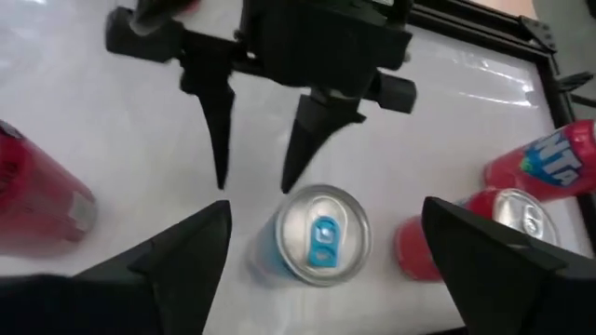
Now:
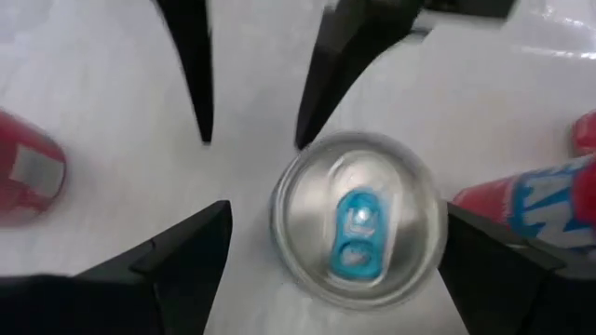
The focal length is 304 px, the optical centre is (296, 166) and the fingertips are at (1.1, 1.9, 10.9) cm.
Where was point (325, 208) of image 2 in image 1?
[305, 228]
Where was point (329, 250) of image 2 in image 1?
[307, 252]
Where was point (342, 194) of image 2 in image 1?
[313, 219]
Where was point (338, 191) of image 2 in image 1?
[311, 218]
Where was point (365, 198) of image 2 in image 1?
[326, 222]
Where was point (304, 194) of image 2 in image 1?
[293, 218]
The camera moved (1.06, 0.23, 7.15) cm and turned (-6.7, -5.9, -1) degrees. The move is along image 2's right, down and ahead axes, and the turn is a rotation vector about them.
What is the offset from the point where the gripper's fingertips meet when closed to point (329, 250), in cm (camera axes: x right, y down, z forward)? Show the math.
Match in image 1: (307, 252)
Lens distortion: small
Without the rotation = (307, 252) rotated by (6.7, 5.9, 1) degrees = (337, 216)
Shift in y = 216 - 250 = -34 px
Pixels from centre = 216 - 166 = 50 px
Depth = (focal length * move down - pixels from centre * move ahead) / shift = (304 * 0.23 - 50 * 7.15) / (-34) = (69.92 - 357.5) / (-34) = -287.58 / (-34) = 8.5 cm
Right of the camera = (x - centre x) * depth / focal length = (329 - 296) * 8.5 / 304 = 0.9 cm
Down from the camera = (y - centre y) * depth / focal length = (250 - 166) * 8.5 / 304 = 2.3 cm
From the fingertips = (right, down, depth) - fingertips = (0.9, 2.3, 8.5) - (1.1, 1.9, 10.9) = (-0.2, 0.4, -2.4) cm
Is that point where the fingertips would close? yes
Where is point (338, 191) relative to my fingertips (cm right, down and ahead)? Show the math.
Match in image 1: (311, 218)
Lens distortion: small
Without the rotation = (311, 218) rotated by (6.7, 5.9, 1) degrees = (342, 183)
Shift in y = 183 - 191 = -8 px, too small to triangulate
Estimated depth: about 9.5 cm
Right of the camera = (x - centre x) * depth / focal length = (338 - 296) * 9.5 / 304 = 1.3 cm
Down from the camera = (y - centre y) * depth / focal length = (191 - 166) * 9.5 / 304 = 0.8 cm
From the fingertips = (right, down, depth) - fingertips = (1.3, 0.8, 9.5) - (1.1, 1.9, 10.9) = (0.2, -1.1, -1.4) cm
Is that point where the fingertips would close? maybe
